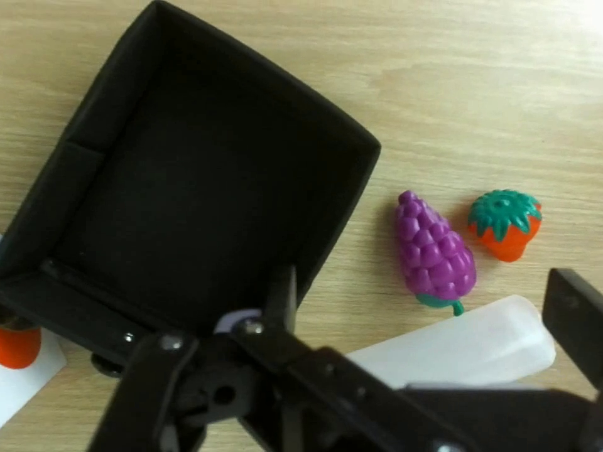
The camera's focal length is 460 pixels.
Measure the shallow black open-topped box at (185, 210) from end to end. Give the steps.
Actual size ≈ 16.2 cm
Edge pixels: (102, 356), (270, 63)
Size in pixels = √((270 − 102)² + (356 − 63)²) = 338 px
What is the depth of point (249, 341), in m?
0.109
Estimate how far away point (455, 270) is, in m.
0.280
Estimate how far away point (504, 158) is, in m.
0.322
